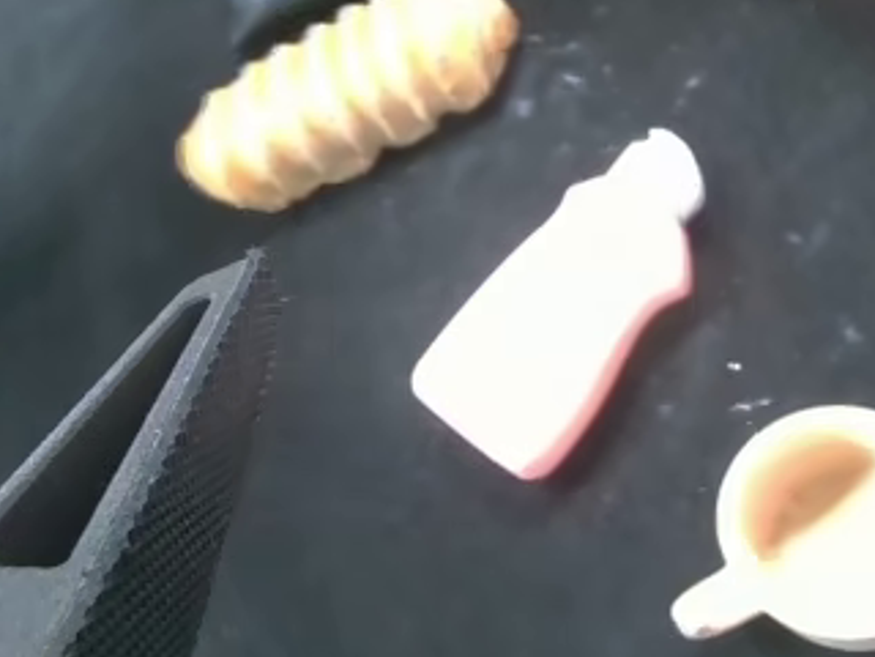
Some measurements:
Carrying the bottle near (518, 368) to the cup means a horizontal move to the right in the frame.
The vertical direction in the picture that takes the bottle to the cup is down.
